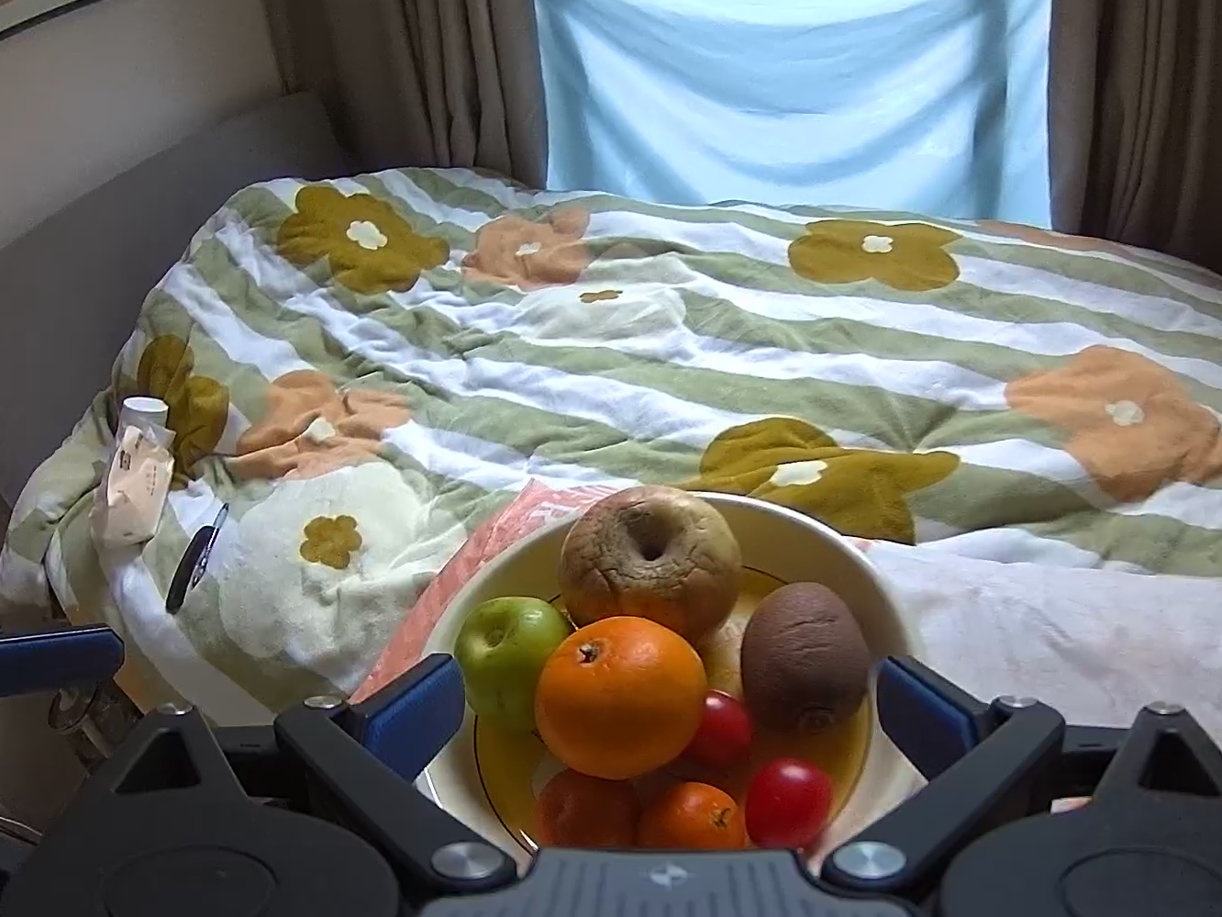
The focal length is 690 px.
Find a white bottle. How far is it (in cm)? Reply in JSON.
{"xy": [140, 476], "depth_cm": 69.1}
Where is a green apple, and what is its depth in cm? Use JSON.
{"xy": [506, 647], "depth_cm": 24.4}
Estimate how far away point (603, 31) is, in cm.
124.5
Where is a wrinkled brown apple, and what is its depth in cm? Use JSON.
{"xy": [649, 562], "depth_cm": 26.0}
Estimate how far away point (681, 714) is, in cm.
20.8
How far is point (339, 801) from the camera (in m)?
0.067
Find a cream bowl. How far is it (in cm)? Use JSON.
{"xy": [876, 578], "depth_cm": 26.9}
